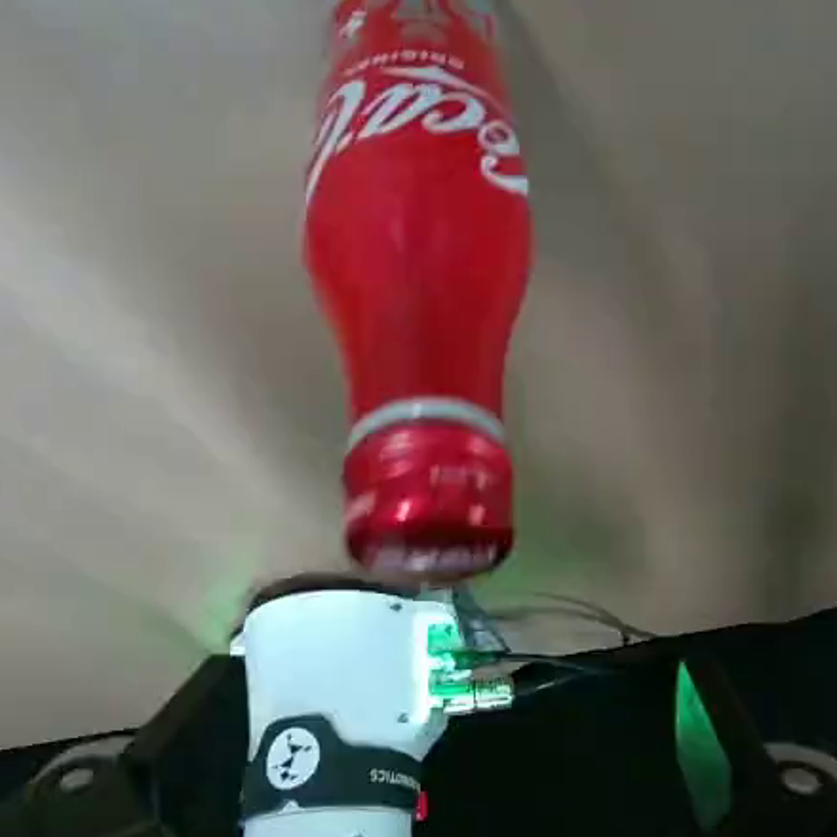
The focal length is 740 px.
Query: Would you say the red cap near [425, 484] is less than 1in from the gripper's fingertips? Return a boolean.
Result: False
